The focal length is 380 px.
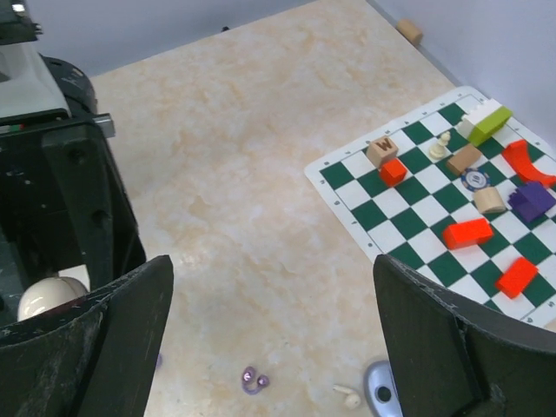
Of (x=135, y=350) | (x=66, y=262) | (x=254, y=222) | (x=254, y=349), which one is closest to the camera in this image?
(x=135, y=350)

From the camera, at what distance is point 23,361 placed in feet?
0.203

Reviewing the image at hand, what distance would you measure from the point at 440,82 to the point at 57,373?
67.4 cm

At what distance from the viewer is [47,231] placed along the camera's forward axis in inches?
8.02

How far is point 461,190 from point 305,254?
0.239 metres

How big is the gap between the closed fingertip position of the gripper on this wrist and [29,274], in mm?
123

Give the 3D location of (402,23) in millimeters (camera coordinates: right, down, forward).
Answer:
(232, -344, 692)

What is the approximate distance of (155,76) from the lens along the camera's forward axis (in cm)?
63.9

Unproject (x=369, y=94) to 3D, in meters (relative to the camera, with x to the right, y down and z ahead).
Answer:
(0.149, -0.186, 0.609)

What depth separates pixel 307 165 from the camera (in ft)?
1.786

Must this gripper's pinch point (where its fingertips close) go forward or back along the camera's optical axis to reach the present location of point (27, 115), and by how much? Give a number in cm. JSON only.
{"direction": "forward", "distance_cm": 2.7}

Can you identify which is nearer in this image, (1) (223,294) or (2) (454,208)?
(1) (223,294)

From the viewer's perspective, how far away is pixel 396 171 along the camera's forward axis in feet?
1.655

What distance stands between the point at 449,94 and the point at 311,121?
0.765 ft

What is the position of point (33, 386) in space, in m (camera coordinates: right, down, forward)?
(-0.042, 0.031, 0.064)

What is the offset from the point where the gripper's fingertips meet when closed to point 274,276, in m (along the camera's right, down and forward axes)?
(-0.002, 0.063, 0.316)

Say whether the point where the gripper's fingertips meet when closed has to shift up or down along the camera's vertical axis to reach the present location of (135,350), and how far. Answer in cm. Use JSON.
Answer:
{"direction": "down", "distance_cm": 2.0}

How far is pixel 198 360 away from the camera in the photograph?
1.379 feet

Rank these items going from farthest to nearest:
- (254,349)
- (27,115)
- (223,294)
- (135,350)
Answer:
(223,294), (254,349), (27,115), (135,350)

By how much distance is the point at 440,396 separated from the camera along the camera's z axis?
88 millimetres

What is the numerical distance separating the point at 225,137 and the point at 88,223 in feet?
1.330

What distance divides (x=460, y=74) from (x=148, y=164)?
53.4 cm

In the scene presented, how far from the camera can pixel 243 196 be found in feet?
1.709

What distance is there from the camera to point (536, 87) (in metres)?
0.525

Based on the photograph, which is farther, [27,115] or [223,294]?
[223,294]

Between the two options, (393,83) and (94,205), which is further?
(393,83)

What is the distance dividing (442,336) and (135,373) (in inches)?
3.35
